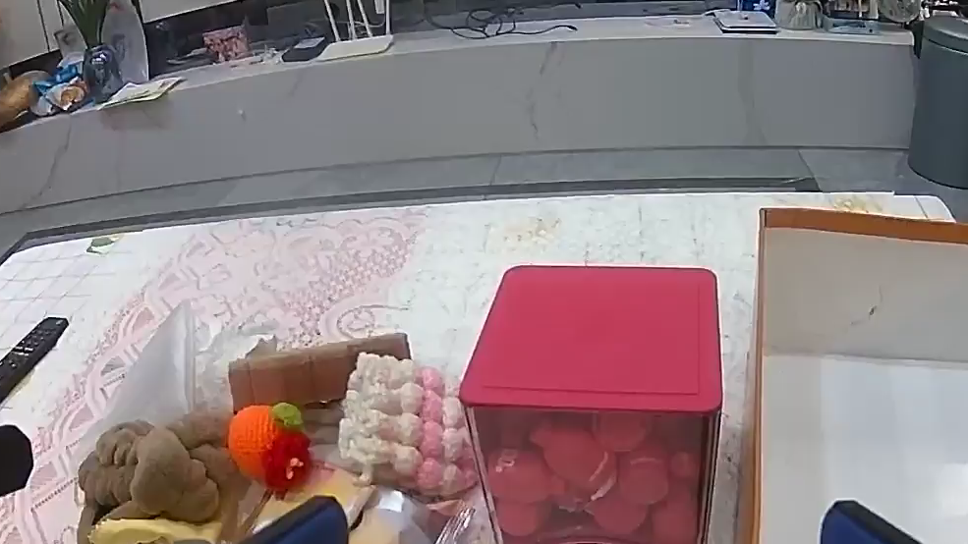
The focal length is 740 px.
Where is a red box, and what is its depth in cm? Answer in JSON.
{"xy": [590, 383], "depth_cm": 31.9}
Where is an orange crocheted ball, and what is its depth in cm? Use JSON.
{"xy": [252, 428], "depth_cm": 37.1}
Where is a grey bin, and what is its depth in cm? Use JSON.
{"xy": [967, 55], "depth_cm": 142.2}
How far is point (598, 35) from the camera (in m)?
1.694
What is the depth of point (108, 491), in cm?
35.9
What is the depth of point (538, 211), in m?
0.704
